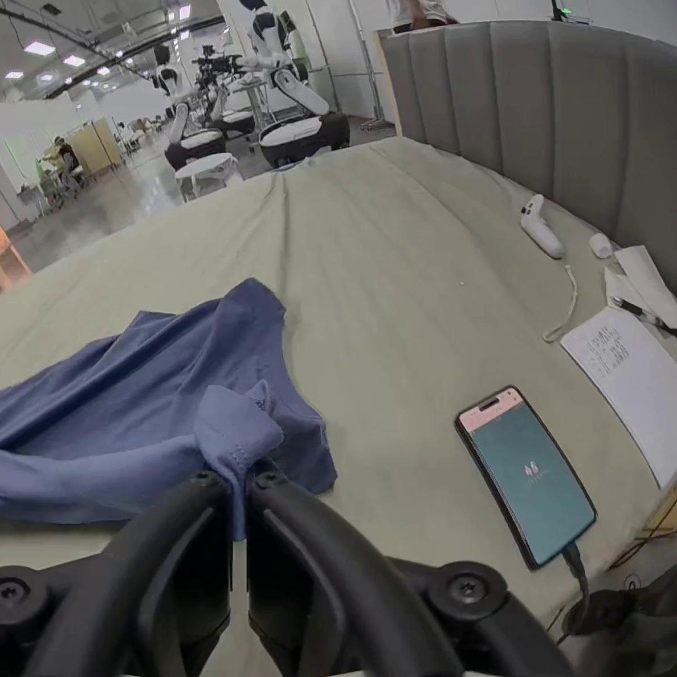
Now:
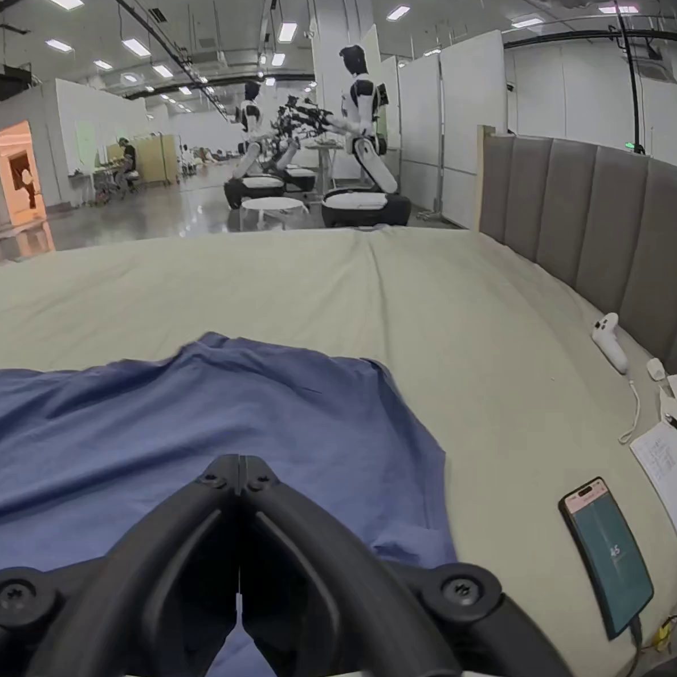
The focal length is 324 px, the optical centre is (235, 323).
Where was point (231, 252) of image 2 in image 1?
[159, 235]
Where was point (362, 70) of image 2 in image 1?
[260, 4]
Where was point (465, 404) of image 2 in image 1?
[352, 335]
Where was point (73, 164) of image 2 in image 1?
[17, 182]
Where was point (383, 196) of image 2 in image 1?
[317, 120]
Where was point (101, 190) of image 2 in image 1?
[52, 196]
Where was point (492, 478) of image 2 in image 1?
[372, 404]
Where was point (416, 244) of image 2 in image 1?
[334, 169]
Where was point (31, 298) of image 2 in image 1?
[6, 336]
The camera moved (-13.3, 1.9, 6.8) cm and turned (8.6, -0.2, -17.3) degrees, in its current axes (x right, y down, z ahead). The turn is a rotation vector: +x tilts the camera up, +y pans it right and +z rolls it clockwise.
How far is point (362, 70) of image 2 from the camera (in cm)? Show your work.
Same point in image 1: (260, 4)
Lens distortion: too large to triangulate
Estimated depth ≈ 184.9 cm
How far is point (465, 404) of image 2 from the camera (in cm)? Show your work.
Same point in image 1: (352, 335)
Lens distortion: too large to triangulate
Estimated depth ≈ 29.5 cm
